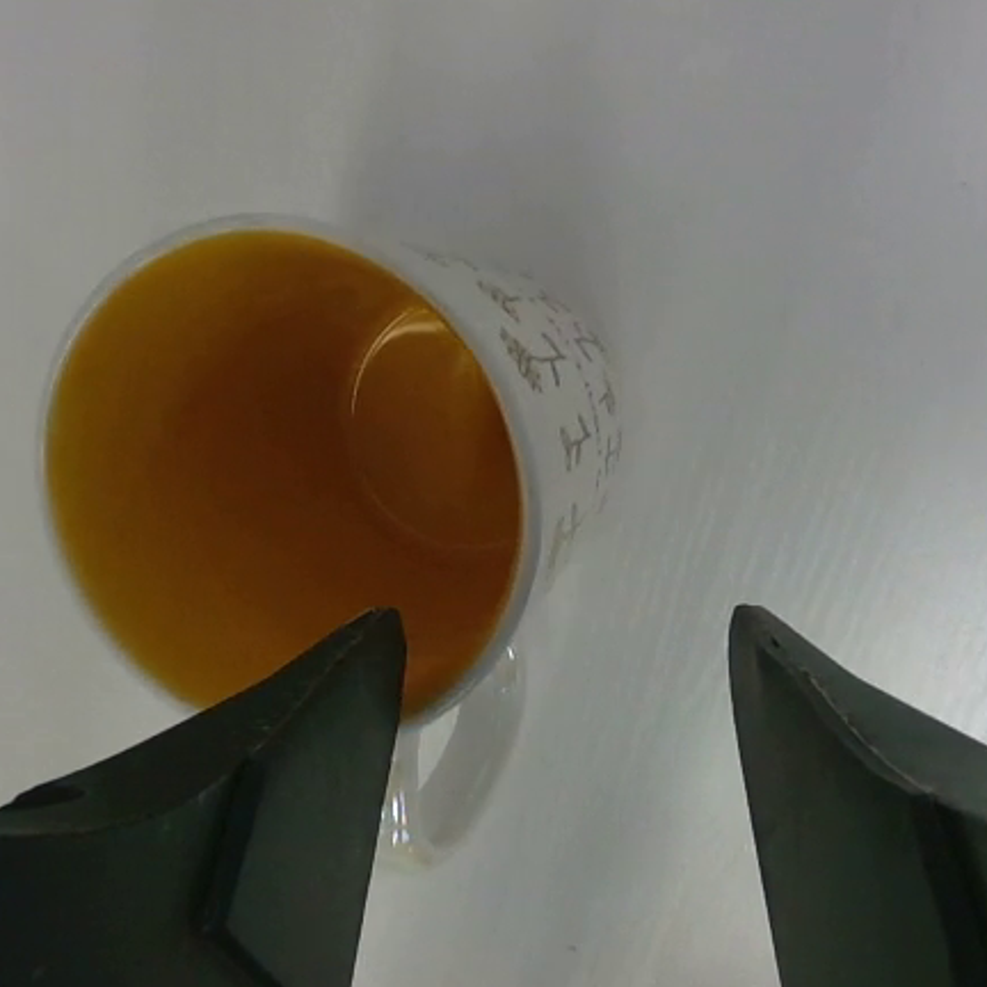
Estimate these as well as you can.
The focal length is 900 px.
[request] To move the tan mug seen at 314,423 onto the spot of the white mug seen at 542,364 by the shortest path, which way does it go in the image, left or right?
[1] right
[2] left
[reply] 1
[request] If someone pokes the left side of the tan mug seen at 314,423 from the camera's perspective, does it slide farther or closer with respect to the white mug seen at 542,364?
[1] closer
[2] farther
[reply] 1
